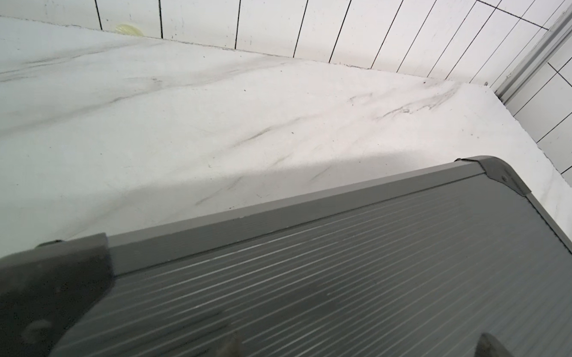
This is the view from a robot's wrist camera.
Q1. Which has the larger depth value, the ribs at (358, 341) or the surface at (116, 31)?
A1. The surface at (116, 31)

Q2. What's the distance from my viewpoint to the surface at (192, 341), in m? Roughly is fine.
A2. Approximately 0.10 meters

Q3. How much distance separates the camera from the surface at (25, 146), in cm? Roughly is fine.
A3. Approximately 24 centimeters

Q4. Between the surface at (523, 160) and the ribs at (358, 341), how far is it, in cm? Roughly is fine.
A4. Approximately 50 centimeters

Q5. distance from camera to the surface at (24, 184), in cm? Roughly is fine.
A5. Approximately 22 centimeters

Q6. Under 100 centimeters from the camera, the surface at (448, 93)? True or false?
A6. True

